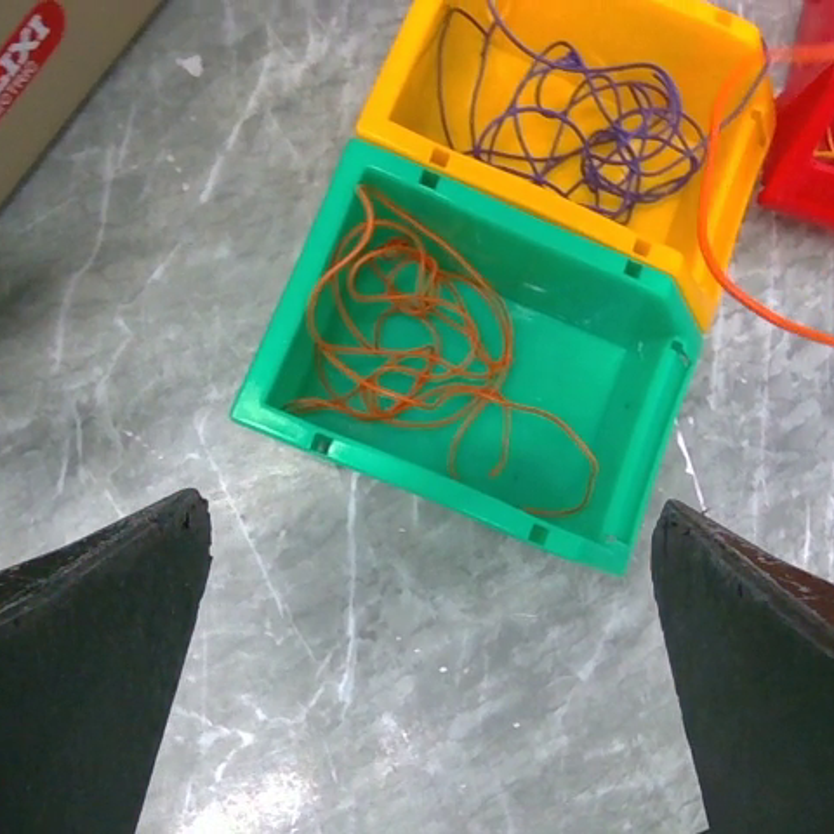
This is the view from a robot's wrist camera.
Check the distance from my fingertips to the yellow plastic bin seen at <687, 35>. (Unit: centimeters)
28.1
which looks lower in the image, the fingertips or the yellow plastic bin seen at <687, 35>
the fingertips
